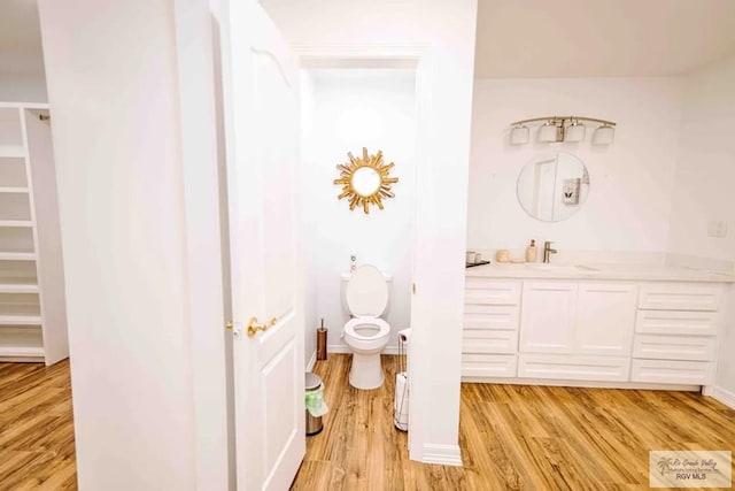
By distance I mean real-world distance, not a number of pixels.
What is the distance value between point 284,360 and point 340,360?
1.60m

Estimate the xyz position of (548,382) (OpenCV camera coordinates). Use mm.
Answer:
(1446, 1092, 2500)

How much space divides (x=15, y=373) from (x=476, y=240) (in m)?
4.01

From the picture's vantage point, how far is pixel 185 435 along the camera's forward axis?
4.19ft

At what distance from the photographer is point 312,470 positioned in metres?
1.62

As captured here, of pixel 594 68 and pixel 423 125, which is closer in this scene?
pixel 423 125

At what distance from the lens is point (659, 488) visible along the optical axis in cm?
154

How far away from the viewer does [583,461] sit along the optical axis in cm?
170

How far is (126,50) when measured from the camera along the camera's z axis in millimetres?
1167

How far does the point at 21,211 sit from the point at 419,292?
3611 mm

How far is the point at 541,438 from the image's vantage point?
1.88 meters

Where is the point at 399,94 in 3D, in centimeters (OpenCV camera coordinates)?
(29, -139, 288)

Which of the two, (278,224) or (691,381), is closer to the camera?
(278,224)

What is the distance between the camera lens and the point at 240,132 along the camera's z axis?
40.6 inches

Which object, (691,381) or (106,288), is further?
(691,381)

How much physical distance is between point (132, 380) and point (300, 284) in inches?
30.4

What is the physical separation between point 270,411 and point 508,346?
1.89 metres

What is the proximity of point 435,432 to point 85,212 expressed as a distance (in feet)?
6.30

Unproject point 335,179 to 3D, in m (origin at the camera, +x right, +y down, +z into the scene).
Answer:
(-0.30, -0.62, 2.97)

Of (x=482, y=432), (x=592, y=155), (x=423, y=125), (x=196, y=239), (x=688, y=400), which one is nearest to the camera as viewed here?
(x=196, y=239)

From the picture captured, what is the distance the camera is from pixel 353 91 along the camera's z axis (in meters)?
2.90

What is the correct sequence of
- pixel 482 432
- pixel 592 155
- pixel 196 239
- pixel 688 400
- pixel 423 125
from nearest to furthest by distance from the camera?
pixel 196 239, pixel 423 125, pixel 482 432, pixel 688 400, pixel 592 155

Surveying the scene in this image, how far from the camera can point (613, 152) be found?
2738 mm
